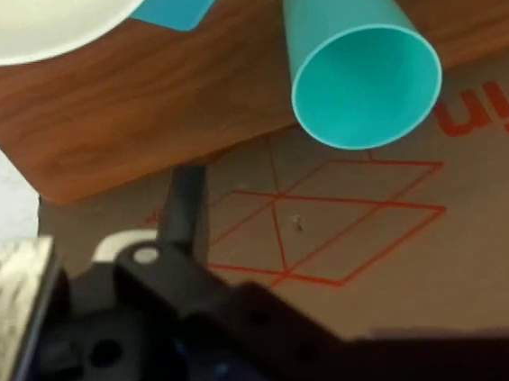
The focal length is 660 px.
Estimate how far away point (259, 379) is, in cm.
8.2
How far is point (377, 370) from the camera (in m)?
0.078
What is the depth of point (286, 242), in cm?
29.3
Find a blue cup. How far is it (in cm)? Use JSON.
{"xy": [358, 57], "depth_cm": 24.0}
